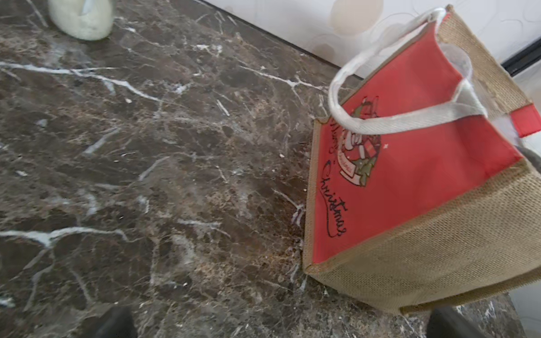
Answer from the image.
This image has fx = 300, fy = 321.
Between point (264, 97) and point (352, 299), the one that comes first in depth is point (352, 299).
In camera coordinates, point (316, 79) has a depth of 56.9 centimetres.
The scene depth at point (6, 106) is 27.7 centimetres.
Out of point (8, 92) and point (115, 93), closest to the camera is point (8, 92).
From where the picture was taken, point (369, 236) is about 31.5 centimetres away.
